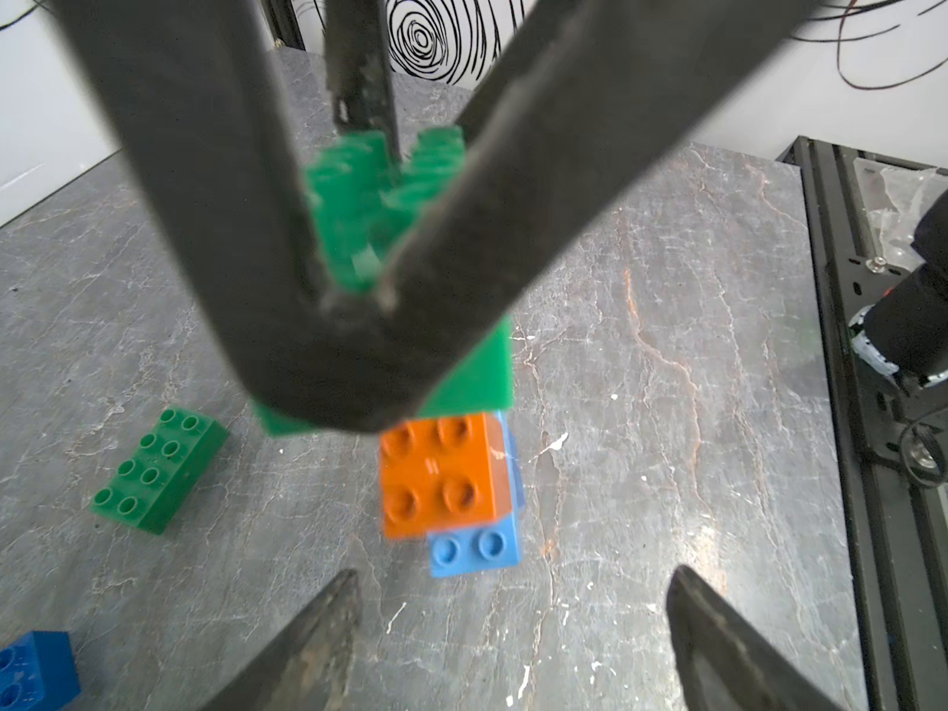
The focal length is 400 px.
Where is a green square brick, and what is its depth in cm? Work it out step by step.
Pixel: (147, 490)
Edge pixels: (134, 452), (189, 490)
Span in the image = √((189 − 134)² + (490 − 452)²) = 67 px
Actual span ≈ 3.8 cm
Depth = focal length × actual span / span in the image = 400 × 3.8 / 67 = 22.7 cm
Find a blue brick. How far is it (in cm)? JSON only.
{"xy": [48, 675], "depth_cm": 18.2}
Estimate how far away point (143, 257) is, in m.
0.343
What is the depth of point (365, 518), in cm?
24.1
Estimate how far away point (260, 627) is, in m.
0.210
